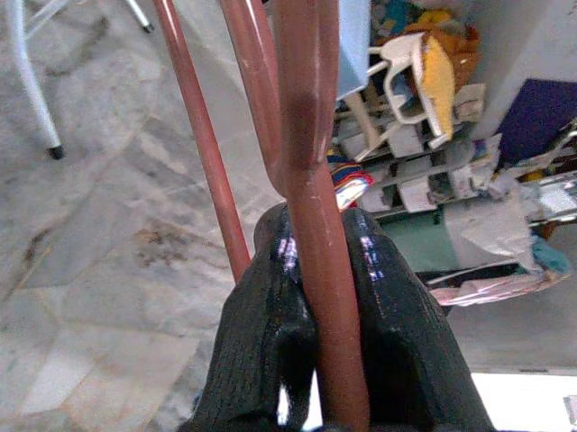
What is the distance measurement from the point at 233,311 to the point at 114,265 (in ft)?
3.098

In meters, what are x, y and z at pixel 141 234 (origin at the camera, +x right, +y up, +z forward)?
(-0.394, -0.057, 0.982)

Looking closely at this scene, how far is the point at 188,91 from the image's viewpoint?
14.1cm

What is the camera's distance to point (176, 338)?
101.1 centimetres

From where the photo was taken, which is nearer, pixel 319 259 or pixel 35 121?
pixel 319 259

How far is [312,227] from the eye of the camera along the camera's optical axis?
63 millimetres

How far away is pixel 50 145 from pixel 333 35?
937 millimetres

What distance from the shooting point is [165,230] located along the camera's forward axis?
1.048 metres

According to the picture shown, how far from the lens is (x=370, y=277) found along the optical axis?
0.209 ft

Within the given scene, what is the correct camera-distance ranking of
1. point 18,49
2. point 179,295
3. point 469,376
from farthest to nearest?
point 179,295, point 18,49, point 469,376

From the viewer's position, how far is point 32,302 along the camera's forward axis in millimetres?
753

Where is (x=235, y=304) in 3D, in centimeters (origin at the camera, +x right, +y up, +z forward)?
(-0.9, -1.6, 6.3)

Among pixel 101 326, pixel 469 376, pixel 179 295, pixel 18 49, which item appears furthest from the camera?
pixel 179 295

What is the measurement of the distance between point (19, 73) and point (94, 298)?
530 mm

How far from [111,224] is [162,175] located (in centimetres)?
23.0

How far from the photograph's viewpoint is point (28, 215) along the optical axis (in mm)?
781

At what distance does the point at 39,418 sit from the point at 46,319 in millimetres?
188

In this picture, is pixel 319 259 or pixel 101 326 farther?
pixel 101 326

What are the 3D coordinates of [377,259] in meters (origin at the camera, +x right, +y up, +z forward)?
(0.016, -0.008, 0.066)

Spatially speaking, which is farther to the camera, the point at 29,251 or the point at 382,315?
the point at 29,251

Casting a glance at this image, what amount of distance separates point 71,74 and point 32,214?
0.367 meters

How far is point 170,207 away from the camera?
1.084 m

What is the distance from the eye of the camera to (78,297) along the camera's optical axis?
2.698 feet
